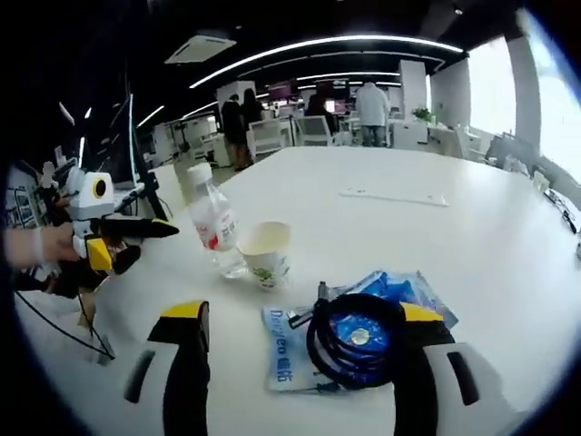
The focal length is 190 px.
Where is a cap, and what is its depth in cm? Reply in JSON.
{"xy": [201, 173], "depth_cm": 21.0}
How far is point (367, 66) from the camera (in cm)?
381.5
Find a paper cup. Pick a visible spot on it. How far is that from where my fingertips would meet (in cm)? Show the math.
Where the fingertips would meet: at (315, 299), depth ~ 12.8 cm
Paper cup: at (263, 247), depth ~ 22.9 cm
Forward = object depth - fingertip depth = 22.9 - 12.8 = 10.1 cm
Right of the fingertips ~ -5.5 cm
Down from the fingertips ~ -2.3 cm
Total distance = sqrt(forward**2 + right**2 + down**2) = sqrt(10.1**2 + (-5.5)**2 + (-2.3)**2) = 11.7 cm
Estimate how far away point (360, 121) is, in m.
2.370
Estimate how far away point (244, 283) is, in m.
0.276
